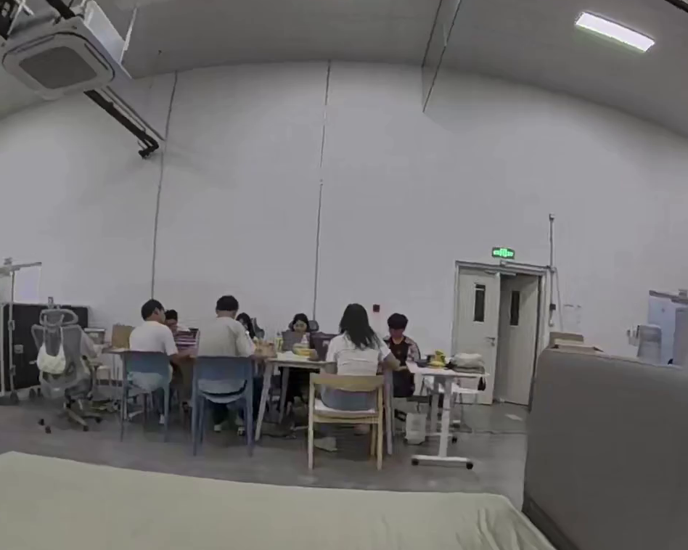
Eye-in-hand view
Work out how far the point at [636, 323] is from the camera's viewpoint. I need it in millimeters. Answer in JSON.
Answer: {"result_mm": 5985}
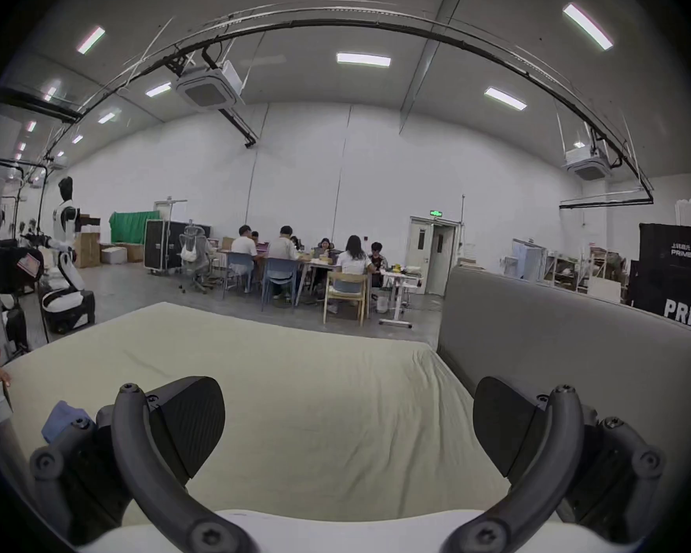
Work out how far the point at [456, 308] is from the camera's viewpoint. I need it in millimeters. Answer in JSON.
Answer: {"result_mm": 1066}
